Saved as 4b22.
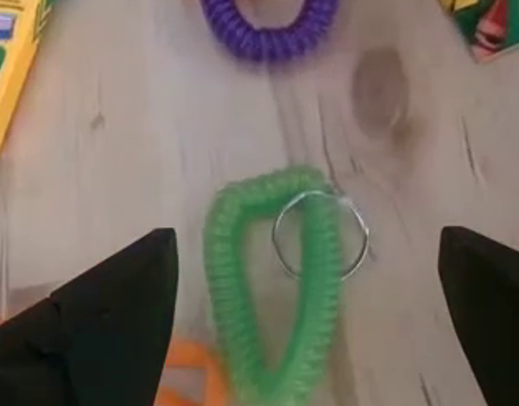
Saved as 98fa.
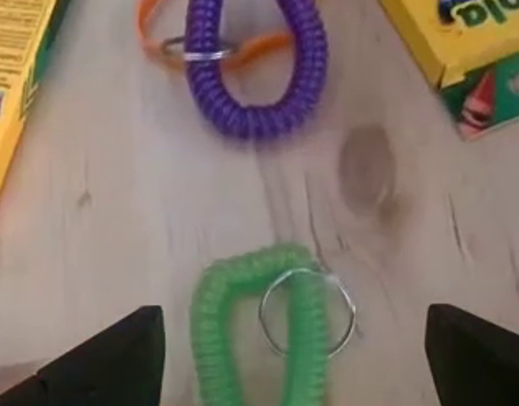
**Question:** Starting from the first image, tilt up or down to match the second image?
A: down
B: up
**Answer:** B

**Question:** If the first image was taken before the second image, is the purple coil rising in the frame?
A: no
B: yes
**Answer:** A

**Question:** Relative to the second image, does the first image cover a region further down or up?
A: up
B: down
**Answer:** B

